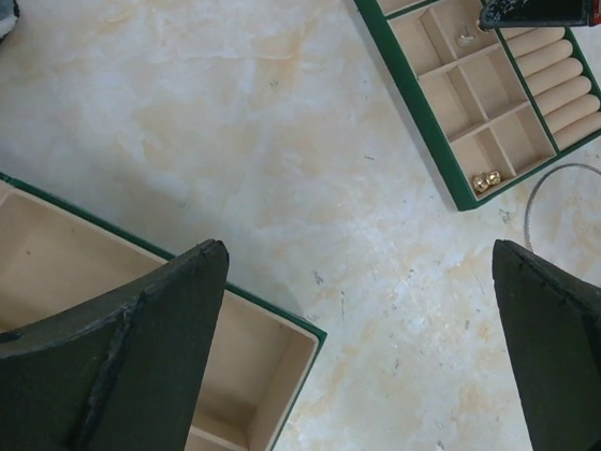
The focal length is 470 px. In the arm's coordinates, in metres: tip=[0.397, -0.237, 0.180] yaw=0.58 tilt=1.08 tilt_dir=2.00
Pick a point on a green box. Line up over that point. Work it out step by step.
Green box: at (57, 279)
Going straight down, the gripper lands at: (291, 269)
Gap right in the picture ≈ -0.133 m
Gap up in the picture ≈ -0.009 m
Picture right, in the arm's axes = (cos(yaw), sin(yaw)) = (cos(0.58), sin(0.58)) = (0.836, 0.548)
Picture up, in the arm's axes = (-sin(yaw), cos(yaw)) = (-0.548, 0.836)
Move = gap right * picture right + gap up * picture up = -0.133 * (0.836, 0.548) + (-0.009) * (-0.548, 0.836) = (-0.106, -0.080) m
Goal = tip + move = (0.397, -0.237) + (-0.106, -0.080) = (0.291, -0.317) m
Distance to move = sqrt((-0.106)^2 + (-0.080)^2) = 0.133 m
Lined up before moving (within 0.02 m)? 0.133 >= 0.02, so no
